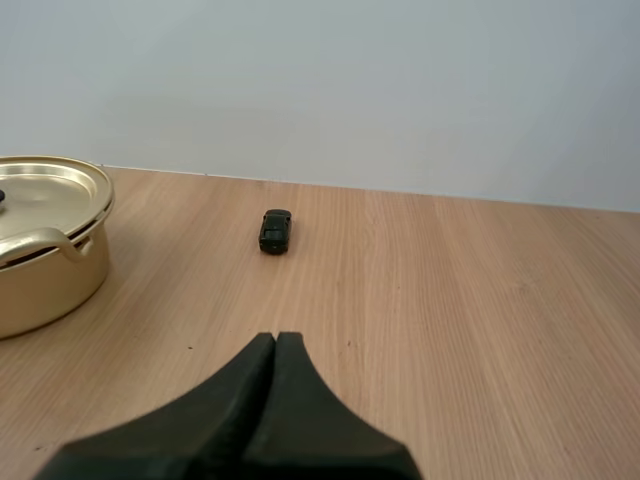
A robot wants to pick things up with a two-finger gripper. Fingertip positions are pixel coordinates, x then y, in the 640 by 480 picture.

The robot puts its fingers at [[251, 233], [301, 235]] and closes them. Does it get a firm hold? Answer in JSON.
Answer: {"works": true}

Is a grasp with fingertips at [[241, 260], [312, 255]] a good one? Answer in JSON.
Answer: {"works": false, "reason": "slips"}

